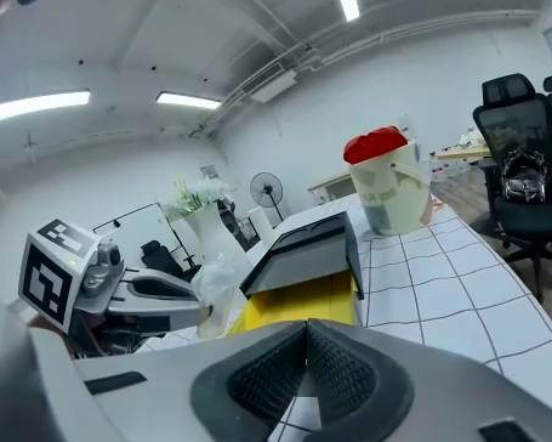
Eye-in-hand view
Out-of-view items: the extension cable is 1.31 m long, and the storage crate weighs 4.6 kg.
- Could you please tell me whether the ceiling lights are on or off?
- The ceiling lights are on.
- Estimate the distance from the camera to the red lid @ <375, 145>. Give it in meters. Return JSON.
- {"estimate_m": 0.31}
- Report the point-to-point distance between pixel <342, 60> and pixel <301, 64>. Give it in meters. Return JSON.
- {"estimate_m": 0.84}
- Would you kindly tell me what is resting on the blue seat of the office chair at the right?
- The chair is black, not blue; a shiny dark bag-like item rests on it.
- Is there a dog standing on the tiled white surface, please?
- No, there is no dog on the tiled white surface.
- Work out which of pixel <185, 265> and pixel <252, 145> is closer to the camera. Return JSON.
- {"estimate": "pixel <185, 265>"}
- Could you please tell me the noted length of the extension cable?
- The extension cable is noted as 1.31 m long.
